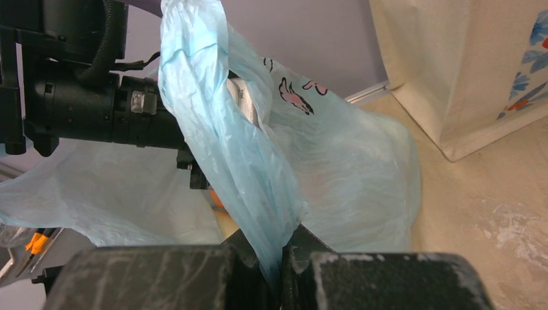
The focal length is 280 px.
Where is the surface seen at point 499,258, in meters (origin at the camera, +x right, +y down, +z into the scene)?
(0.207, 0.093, 0.260)

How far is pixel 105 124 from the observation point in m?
0.20

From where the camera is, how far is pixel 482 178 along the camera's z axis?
0.30 m

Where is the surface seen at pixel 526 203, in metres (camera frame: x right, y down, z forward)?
(0.242, 0.044, 0.271)

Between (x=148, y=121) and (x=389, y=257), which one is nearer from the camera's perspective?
(x=389, y=257)

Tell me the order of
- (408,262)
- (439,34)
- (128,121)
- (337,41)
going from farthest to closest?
1. (337,41)
2. (439,34)
3. (128,121)
4. (408,262)

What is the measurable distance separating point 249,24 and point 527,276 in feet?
1.32

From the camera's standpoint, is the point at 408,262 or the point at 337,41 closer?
the point at 408,262

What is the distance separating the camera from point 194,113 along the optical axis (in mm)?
83

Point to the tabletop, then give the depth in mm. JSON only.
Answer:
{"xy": [510, 219], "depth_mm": 270}

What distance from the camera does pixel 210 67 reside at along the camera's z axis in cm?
8.5

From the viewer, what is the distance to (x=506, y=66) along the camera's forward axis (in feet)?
0.76

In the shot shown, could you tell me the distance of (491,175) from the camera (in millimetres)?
297

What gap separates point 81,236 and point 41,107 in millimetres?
468

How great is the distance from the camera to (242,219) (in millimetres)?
81

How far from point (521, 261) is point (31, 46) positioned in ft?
1.36

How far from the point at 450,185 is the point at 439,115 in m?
0.08

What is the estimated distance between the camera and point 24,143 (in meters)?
0.18

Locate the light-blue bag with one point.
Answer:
[349,168]
